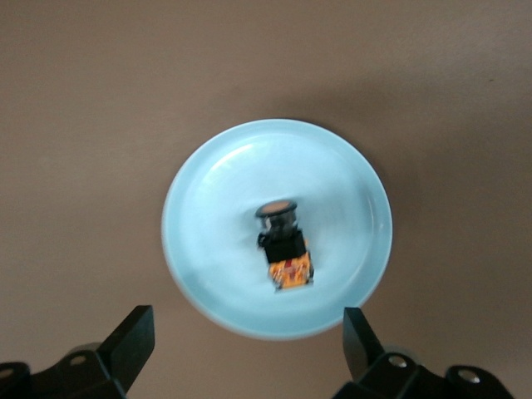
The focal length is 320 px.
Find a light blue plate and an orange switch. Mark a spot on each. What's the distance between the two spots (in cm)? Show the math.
Light blue plate: pixel (218, 188), depth ≈ 26.4 cm
Orange switch: pixel (285, 244), depth ≈ 24.8 cm
Offset across the image ≈ 7.0 cm
Depth offset = 26.4 − 24.8 = 1.6 cm
Distance = √(offset across the image² + depth offset²) = √(7.0² + 1.6²) = 7.2 cm
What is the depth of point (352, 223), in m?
0.264
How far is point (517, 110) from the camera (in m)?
0.246
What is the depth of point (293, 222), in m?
0.248
